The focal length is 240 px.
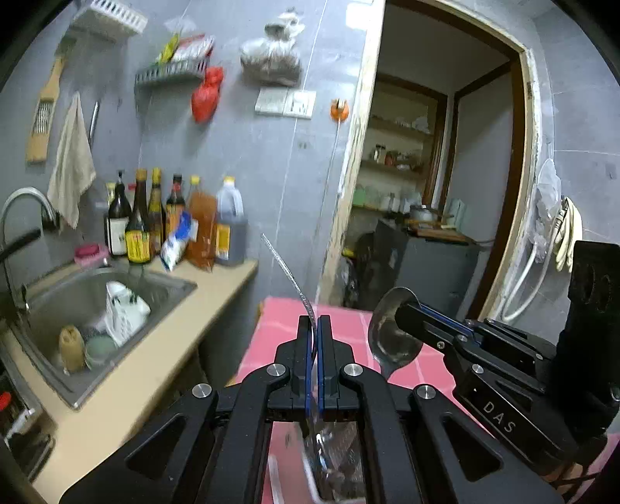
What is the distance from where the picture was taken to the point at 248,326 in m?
0.814

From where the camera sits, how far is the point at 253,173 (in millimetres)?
656

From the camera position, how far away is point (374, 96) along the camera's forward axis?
1.614m

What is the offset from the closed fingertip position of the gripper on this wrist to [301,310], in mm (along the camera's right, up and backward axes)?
(-20, -65, -350)

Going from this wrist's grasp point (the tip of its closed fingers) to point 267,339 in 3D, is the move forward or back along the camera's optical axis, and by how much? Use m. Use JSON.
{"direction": "forward", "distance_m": 0.244}

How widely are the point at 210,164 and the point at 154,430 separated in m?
0.753

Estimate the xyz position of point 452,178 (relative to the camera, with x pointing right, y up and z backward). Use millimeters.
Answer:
(1083, 638, -1514)

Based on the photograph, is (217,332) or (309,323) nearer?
(309,323)

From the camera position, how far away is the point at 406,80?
1.452 m

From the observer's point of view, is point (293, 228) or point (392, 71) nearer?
point (293, 228)

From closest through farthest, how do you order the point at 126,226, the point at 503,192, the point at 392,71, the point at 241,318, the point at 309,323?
the point at 309,323, the point at 126,226, the point at 241,318, the point at 503,192, the point at 392,71

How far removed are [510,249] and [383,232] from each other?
800 millimetres

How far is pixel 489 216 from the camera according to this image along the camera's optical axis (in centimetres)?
103.6

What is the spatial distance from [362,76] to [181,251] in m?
0.739

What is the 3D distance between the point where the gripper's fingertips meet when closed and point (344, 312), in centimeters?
39.3

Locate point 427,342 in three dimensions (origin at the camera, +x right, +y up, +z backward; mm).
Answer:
(68, -48, -122)

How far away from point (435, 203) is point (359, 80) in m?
1.477

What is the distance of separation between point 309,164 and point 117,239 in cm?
60.3

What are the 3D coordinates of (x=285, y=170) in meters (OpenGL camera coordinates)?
(-0.076, 0.264, -0.650)

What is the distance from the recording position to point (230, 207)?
0.616 m

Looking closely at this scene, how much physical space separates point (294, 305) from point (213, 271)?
269 millimetres

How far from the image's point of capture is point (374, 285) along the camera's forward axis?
56.01 inches

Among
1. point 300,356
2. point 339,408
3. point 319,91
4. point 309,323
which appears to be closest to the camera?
point 339,408

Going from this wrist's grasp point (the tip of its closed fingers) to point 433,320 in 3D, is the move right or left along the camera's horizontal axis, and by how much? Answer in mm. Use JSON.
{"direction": "right", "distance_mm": 74}

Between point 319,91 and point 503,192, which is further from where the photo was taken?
point 503,192

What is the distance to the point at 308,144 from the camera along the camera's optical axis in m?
0.622

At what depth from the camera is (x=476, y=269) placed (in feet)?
3.603
